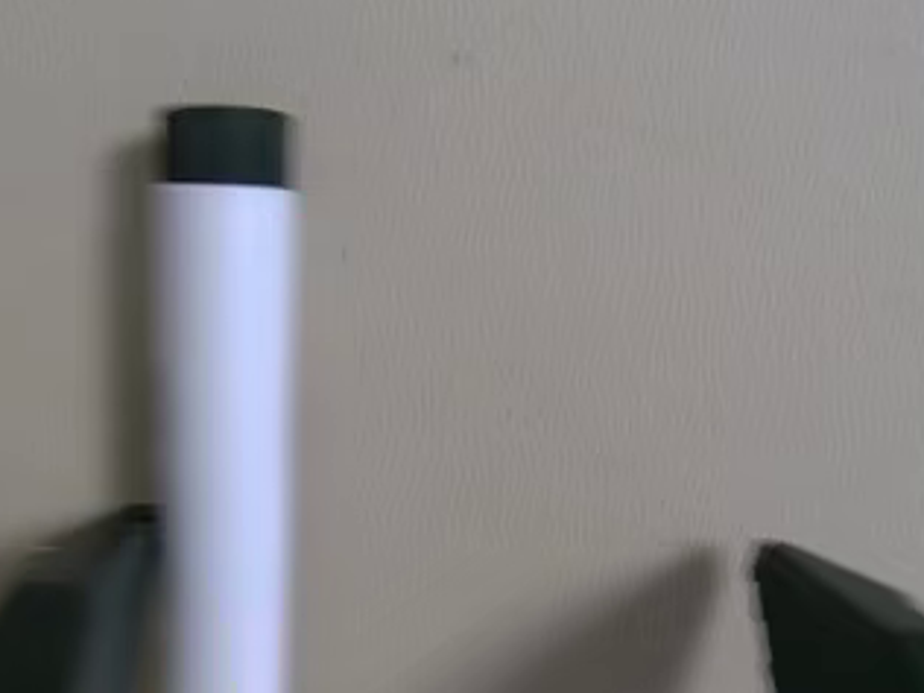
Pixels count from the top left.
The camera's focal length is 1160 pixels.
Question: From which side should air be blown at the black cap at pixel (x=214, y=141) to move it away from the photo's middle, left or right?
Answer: right

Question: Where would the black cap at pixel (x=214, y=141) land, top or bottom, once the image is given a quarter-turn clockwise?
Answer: top

